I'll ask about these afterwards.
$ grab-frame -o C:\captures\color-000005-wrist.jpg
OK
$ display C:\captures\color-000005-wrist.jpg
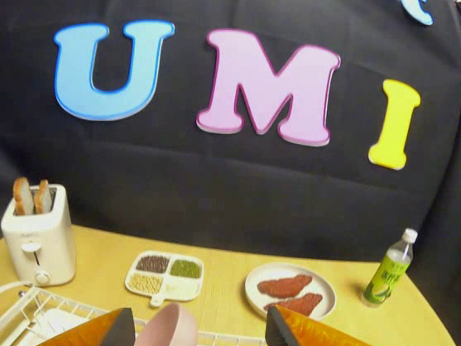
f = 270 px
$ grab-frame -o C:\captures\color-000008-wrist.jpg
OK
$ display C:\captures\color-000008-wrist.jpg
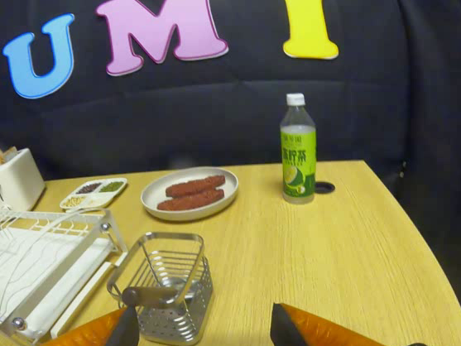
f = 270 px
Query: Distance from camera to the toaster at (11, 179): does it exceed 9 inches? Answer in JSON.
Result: {"value": true}
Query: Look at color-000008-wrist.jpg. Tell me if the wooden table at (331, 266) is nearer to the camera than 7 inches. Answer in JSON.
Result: {"value": false}
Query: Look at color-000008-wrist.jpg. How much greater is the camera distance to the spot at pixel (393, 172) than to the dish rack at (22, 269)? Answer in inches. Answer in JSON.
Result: {"value_in": 18.4}
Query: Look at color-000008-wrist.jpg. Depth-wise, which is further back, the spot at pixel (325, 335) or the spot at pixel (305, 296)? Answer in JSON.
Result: {"value": "spot at pixel (305, 296)"}
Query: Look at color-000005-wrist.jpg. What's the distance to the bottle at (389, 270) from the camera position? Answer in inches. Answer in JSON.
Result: {"value_in": 18.0}
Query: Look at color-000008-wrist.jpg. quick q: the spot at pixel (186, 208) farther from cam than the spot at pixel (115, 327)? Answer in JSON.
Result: {"value": true}
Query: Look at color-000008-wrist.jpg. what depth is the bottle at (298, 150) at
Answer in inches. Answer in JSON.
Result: {"value_in": 17.5}
